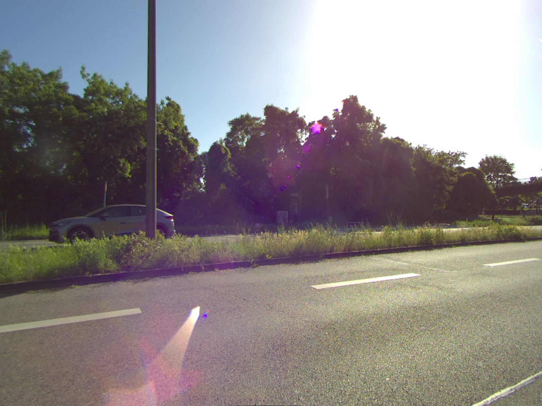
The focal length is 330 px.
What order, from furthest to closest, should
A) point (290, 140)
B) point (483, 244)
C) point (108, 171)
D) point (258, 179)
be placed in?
1. point (290, 140)
2. point (258, 179)
3. point (108, 171)
4. point (483, 244)

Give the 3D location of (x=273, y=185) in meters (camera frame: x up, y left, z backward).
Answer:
(1.65, -0.29, -32.96)

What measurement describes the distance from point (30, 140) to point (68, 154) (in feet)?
11.7

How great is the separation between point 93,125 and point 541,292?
90.3ft

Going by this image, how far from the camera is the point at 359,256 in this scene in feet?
32.5

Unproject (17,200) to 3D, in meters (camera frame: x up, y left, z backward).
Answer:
(0.19, 17.40, -22.81)

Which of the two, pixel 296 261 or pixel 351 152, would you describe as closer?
pixel 296 261

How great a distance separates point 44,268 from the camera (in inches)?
238

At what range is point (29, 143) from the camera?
23.8 m

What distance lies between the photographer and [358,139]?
36.6 meters

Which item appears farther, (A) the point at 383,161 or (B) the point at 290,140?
(A) the point at 383,161

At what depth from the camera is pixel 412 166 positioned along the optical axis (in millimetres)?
43366

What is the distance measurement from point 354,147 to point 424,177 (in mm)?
13770

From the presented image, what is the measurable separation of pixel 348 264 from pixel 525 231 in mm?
14666

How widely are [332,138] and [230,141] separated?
16.1 metres

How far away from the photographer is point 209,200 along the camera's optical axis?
30.1 m

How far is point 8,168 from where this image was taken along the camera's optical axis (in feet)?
72.7

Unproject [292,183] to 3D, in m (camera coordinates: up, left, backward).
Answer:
(1.90, -2.18, -33.10)

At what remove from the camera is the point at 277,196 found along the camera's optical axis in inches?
1288

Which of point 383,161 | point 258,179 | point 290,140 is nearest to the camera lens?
point 258,179

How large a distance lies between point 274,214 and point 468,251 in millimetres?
21517

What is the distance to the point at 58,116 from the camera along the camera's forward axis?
66.4ft
